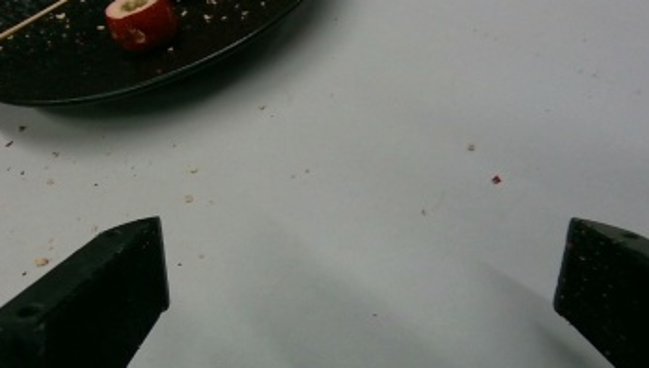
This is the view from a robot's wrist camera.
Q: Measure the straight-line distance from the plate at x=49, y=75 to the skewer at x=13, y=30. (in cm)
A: 6.0
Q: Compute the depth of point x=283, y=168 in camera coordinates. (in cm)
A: 14.8
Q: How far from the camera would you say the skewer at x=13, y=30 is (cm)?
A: 21.4
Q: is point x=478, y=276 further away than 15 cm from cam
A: no
